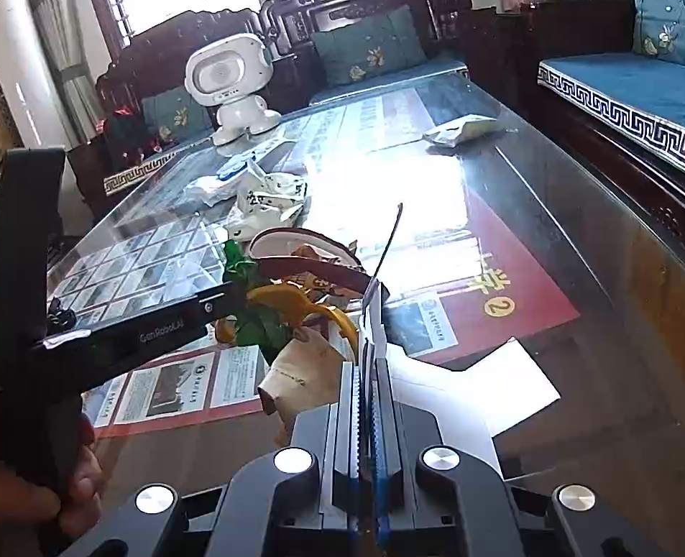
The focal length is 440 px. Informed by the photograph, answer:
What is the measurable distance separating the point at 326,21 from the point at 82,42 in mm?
1602

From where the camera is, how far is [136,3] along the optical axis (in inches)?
85.12

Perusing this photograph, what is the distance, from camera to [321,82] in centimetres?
204.7

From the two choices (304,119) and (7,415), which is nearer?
(7,415)

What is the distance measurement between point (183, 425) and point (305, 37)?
2.309 meters

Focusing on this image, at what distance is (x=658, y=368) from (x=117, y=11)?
10.045 ft

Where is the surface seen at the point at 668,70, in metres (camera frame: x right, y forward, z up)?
(1.039, 1.005, 0.655)

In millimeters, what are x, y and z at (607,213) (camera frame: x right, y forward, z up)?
(274, 396, 66)

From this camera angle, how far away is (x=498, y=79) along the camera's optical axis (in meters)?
1.614

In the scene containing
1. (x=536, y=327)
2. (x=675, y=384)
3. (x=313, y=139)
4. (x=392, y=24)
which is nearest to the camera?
(x=675, y=384)

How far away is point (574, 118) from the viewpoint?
1251 mm

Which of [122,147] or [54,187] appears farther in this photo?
[122,147]

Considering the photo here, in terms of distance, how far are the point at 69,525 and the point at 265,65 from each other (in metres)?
1.208

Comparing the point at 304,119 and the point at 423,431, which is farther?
the point at 304,119

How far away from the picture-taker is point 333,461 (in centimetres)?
8.8

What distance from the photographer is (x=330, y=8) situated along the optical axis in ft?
6.718

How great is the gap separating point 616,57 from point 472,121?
1133 mm

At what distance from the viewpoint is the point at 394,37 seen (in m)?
1.966

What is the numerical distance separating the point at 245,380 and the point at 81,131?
107.53 inches

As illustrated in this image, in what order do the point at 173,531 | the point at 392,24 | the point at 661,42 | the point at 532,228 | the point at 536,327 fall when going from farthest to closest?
the point at 392,24 > the point at 661,42 > the point at 532,228 > the point at 536,327 > the point at 173,531

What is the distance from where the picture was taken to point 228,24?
208.0 cm

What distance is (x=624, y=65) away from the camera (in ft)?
3.800

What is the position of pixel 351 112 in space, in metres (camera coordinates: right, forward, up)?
(0.023, 1.100, 0.434)
